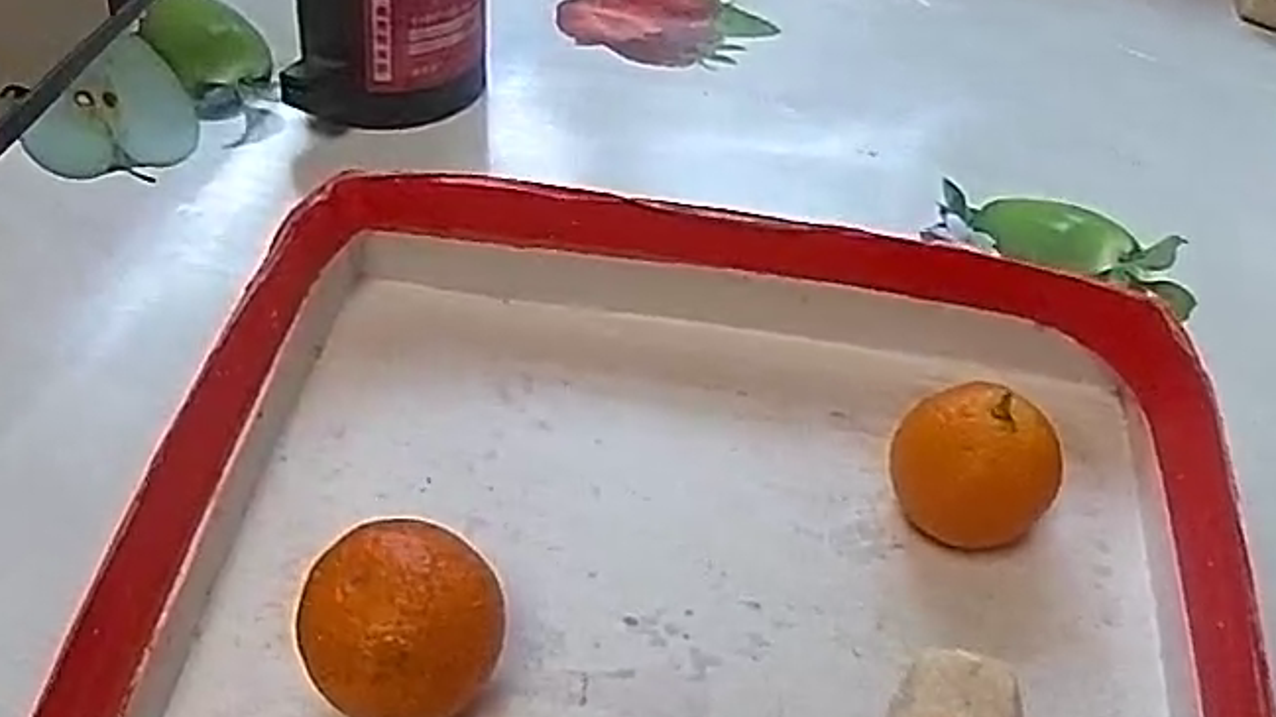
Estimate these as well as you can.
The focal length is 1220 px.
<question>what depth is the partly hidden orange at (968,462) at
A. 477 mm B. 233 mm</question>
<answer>B</answer>
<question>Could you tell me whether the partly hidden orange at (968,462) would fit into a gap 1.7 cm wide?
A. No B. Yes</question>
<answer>A</answer>
